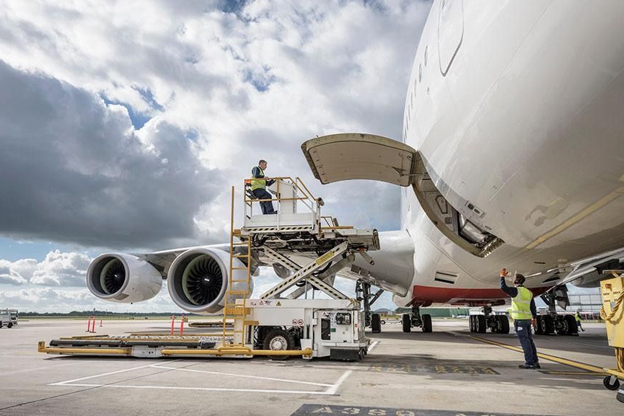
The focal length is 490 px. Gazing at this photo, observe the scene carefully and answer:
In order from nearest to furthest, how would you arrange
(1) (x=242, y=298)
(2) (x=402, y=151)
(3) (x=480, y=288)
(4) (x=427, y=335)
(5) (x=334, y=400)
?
1. (5) (x=334, y=400)
2. (2) (x=402, y=151)
3. (1) (x=242, y=298)
4. (3) (x=480, y=288)
5. (4) (x=427, y=335)

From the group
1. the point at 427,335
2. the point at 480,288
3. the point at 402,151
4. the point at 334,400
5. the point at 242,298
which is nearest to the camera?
the point at 334,400

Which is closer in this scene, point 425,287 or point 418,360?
point 418,360

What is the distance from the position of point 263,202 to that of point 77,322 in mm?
41477

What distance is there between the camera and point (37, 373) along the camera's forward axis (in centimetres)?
644

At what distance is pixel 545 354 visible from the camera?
1023cm

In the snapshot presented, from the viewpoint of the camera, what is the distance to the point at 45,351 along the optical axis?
8.75 m

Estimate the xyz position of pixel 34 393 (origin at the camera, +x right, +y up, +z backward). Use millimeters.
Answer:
(-2816, -1885, -4883)

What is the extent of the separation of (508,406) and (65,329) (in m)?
24.4

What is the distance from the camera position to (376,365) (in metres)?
7.68

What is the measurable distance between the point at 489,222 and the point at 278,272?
7652 mm

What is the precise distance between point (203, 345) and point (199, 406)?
15.2 ft

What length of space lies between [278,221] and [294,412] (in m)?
4.92

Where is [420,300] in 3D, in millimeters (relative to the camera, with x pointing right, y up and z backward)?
(3653, -3106, -16408)

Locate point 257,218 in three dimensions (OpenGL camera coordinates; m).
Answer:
(-1.01, -0.19, -8.94)

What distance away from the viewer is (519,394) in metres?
5.06

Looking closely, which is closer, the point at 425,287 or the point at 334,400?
the point at 334,400

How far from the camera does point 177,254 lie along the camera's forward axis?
15.0 m

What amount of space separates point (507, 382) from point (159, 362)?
5440mm

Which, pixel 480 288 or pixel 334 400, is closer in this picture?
pixel 334 400

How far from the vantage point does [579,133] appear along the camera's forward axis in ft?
13.1

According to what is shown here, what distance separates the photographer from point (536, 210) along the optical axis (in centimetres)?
549

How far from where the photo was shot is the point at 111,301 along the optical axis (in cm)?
1346
